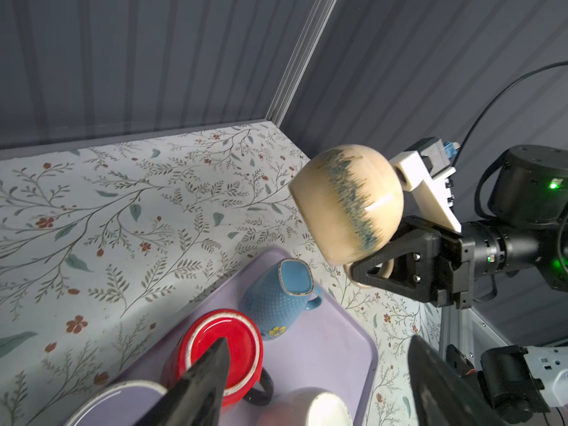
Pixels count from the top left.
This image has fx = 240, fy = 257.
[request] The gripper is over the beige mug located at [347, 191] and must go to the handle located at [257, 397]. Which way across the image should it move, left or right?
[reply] left
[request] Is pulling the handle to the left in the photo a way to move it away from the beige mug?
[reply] yes
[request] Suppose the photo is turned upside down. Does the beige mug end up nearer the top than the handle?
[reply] no
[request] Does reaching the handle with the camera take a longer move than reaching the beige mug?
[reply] yes
